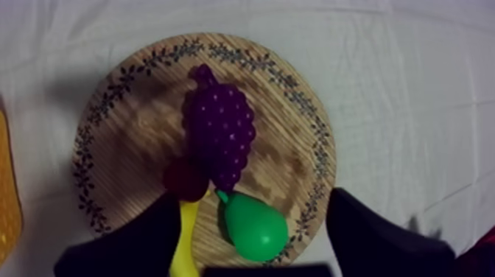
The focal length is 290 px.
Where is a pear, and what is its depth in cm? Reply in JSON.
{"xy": [254, 228], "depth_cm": 29.6}
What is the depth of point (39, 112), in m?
0.28
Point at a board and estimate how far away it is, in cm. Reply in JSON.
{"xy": [132, 125], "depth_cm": 30.8}
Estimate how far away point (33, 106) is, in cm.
27.6
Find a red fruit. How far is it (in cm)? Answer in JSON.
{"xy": [185, 180], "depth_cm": 28.6}
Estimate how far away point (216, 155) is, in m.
0.29
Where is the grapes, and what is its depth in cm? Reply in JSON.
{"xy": [220, 132], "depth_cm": 28.5}
